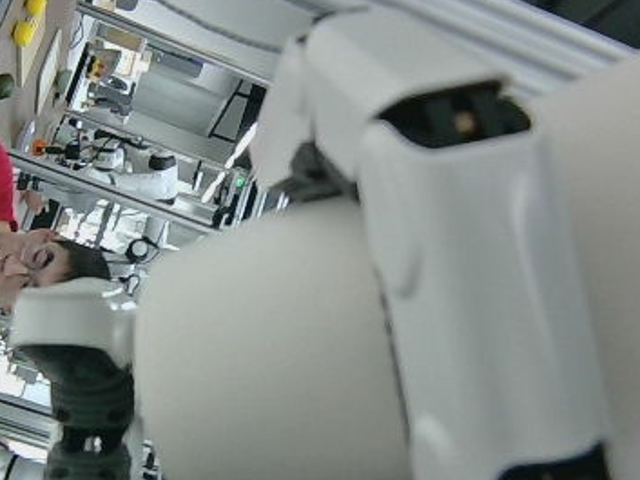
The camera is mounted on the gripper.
Prompt: Camera-to-point at (423, 35) range, in centimetres?
Response: 9.4

Prompt: Camera-to-point at (579, 252) range, in centimetres?
Response: 8.8

Prompt: Camera-to-point at (488, 245) range, in centimetres?
Response: 7.3

Prompt: Camera-to-point at (439, 410) range, in centimetres?
Response: 7.4

Prompt: Camera-to-point at (252, 245) range, in centimetres?
Response: 10.9

Prompt: Camera-to-point at (510, 113) range, in centimetres?
Response: 7.9

Prompt: How far away from the viewer does the point at (466, 419) sit, in centimetres?
Response: 7.2

